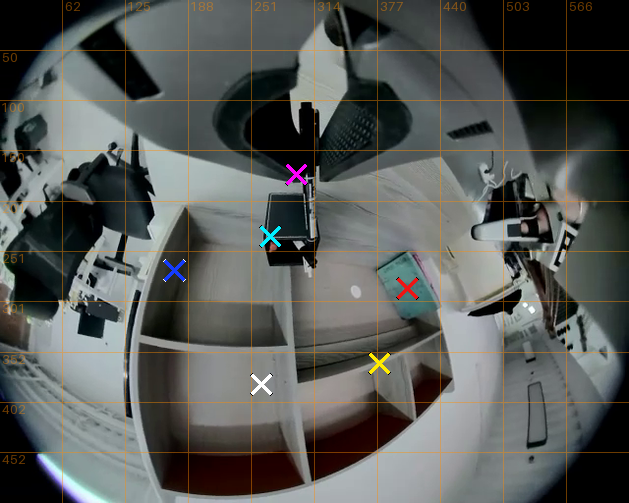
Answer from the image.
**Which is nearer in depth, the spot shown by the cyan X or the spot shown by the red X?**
That would be the spot shown by the cyan X.

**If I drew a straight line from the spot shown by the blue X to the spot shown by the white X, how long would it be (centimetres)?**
Somewhere around 32.1 centimetres.

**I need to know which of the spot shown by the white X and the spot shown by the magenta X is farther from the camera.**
I think the spot shown by the white X.

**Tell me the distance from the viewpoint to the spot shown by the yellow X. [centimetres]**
Maybe 27.2 centimetres.

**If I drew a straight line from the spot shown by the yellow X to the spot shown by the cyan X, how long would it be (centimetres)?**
That's roughly 35.2 centimetres.

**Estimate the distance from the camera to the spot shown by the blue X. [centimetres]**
The depth is 26.1 centimetres.

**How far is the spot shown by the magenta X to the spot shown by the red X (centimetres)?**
Straight line: 61.6 centimetres.

